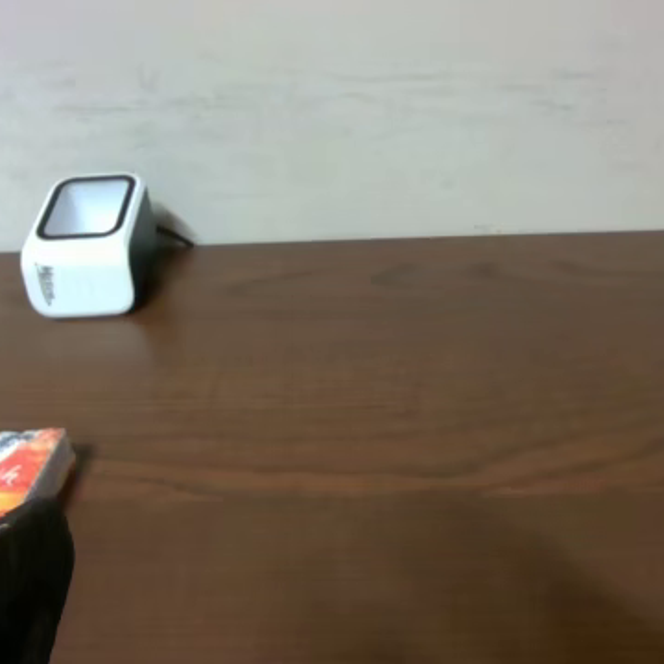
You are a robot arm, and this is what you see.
Query: Which of the orange-red packet at (15, 463) or the white barcode scanner could a straight wire from the camera reach using the shorter length?
Result: The orange-red packet.
Query: Would a student be correct in claiming the camera is closer to the orange-red packet at (15, 463) than to the white barcode scanner?
Result: Yes.
Query: Which side of the orange-red packet at (15, 463) would you tap to send it toward the middle of the picture, right or left?
Result: Left.
Query: Suppose a robot must pull the white barcode scanner, not push it, so it ends up further off-centre in the image. Which side of the white barcode scanner should the gripper hold, left or right?
Result: Left.
Query: In standard image coordinates, is the x value of the white barcode scanner less than half the image width?
Result: Yes.
Query: To put the orange-red packet at (15, 463) dead centre, is aiming the camera a bit more to the right the correct fix?
Result: No.
